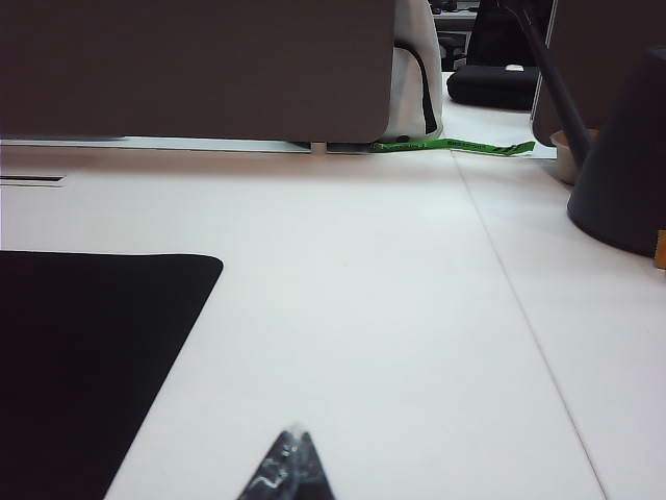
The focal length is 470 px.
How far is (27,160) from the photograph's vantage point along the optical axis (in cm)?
67.5

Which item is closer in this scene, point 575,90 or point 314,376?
point 314,376

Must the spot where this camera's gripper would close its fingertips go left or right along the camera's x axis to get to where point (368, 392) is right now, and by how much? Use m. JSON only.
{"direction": "right", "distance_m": 0.028}

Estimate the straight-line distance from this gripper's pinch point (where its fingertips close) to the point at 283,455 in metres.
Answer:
0.18

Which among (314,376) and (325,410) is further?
(314,376)

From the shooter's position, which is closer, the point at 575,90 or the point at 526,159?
the point at 575,90

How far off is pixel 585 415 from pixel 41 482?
0.31 meters

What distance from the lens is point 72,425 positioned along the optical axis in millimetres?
274

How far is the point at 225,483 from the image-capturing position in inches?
9.73

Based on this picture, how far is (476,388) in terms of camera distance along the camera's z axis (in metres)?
0.31

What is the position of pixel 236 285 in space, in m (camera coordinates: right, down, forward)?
(-0.088, 0.032, 0.405)

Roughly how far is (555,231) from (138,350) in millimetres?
410

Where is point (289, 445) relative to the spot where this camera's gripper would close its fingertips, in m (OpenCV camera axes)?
(-0.019, 0.073, 0.171)

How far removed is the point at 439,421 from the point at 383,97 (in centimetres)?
48.2

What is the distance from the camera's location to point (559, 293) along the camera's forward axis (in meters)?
0.40

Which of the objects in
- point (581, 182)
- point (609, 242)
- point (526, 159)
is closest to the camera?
point (609, 242)

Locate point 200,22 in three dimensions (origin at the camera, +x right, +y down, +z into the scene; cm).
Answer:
(-18.0, -29.3, 61.7)

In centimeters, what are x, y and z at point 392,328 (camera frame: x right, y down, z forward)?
(4.1, 6.0, 35.7)

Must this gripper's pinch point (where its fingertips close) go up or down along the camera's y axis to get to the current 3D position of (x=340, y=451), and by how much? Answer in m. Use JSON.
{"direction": "down", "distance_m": 0.076}

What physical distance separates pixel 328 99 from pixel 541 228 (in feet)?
1.09

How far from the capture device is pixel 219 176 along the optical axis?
62.5 centimetres

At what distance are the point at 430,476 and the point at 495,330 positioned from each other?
0.14 metres

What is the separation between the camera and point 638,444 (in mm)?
269

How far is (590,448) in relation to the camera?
0.874ft

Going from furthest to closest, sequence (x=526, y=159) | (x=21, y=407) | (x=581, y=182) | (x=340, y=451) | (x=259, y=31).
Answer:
(x=526, y=159) → (x=259, y=31) → (x=581, y=182) → (x=21, y=407) → (x=340, y=451)

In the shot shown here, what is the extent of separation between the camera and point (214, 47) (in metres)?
0.63

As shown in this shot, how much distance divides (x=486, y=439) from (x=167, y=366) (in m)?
0.21
